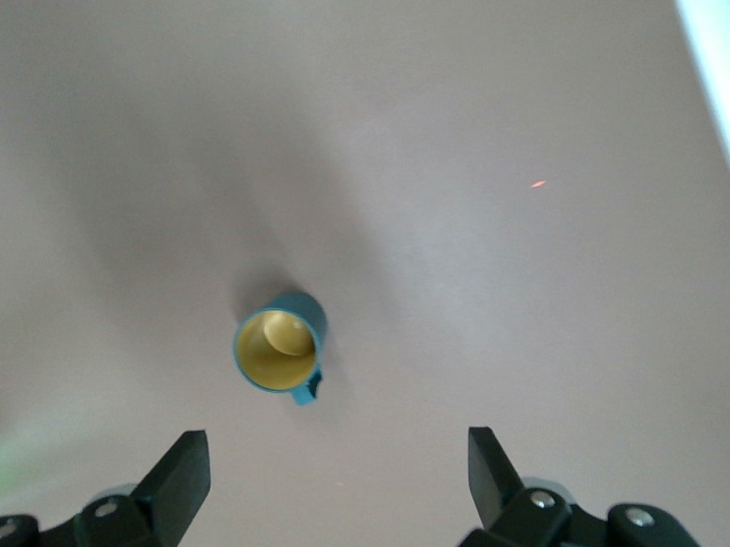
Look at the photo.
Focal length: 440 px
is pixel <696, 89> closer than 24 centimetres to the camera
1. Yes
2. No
2
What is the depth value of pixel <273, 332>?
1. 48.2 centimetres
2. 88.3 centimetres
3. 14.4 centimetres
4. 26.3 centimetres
1
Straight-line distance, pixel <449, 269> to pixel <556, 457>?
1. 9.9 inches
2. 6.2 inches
1
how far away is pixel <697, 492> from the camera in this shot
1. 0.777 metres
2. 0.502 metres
2
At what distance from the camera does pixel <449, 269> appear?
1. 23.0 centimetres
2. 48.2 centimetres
2
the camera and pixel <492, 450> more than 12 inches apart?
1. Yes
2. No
2
